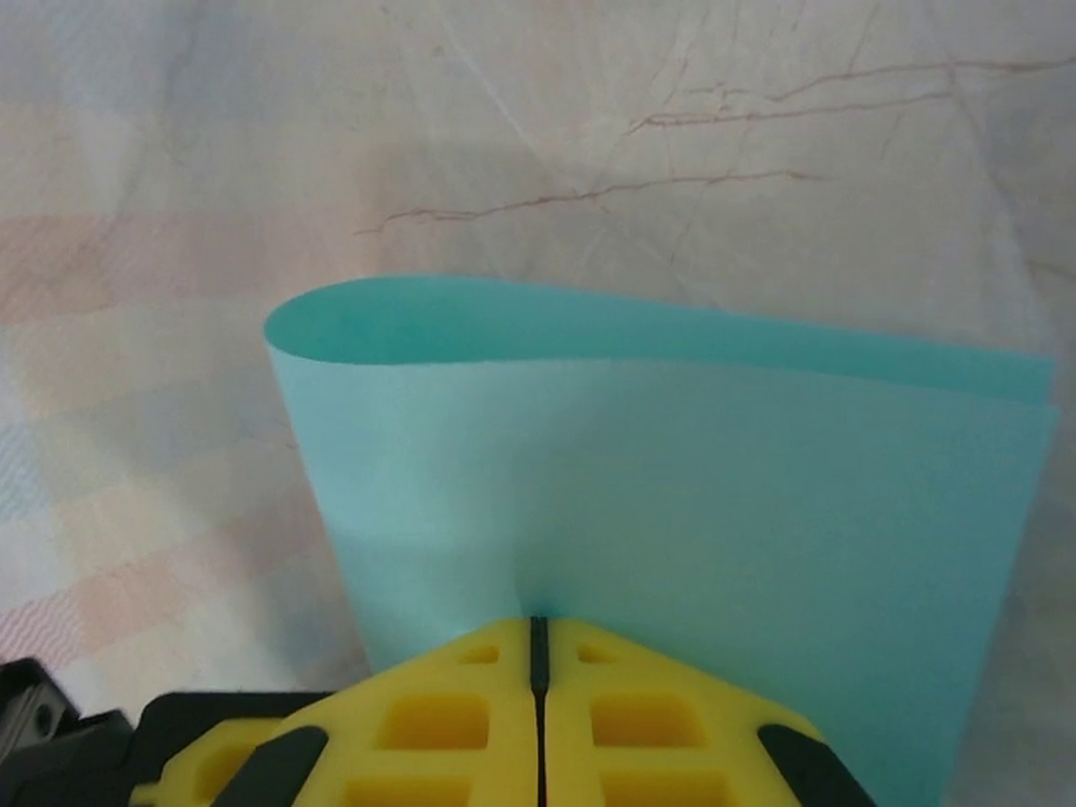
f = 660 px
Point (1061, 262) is 0.0 cm above the table.
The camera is 6.9 cm above the table.
